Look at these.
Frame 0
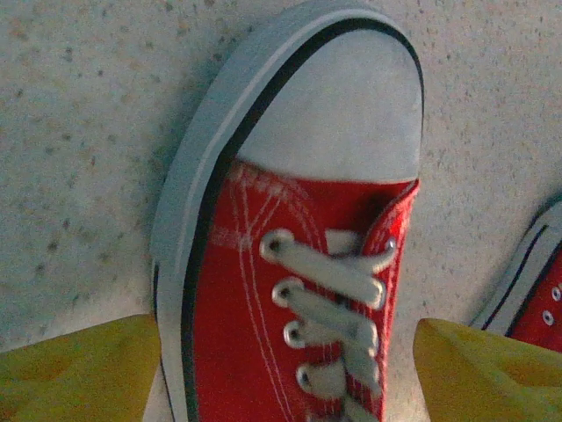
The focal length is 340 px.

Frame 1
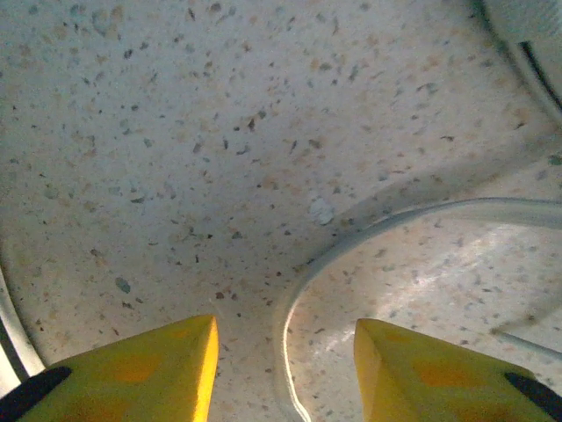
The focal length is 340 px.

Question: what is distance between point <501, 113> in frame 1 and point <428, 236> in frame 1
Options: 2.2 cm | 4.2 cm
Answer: 4.2 cm

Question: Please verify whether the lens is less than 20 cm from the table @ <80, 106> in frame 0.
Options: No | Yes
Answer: Yes

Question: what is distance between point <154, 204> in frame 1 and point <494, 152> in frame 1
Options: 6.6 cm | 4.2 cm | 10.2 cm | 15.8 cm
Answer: 10.2 cm

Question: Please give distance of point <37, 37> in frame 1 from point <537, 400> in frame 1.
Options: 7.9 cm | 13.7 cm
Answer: 13.7 cm

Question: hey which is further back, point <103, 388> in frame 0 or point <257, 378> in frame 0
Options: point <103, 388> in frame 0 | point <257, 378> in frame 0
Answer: point <257, 378> in frame 0

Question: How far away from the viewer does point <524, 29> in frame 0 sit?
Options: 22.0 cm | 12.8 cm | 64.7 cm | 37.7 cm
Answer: 22.0 cm

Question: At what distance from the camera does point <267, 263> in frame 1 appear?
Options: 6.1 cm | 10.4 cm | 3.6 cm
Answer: 10.4 cm

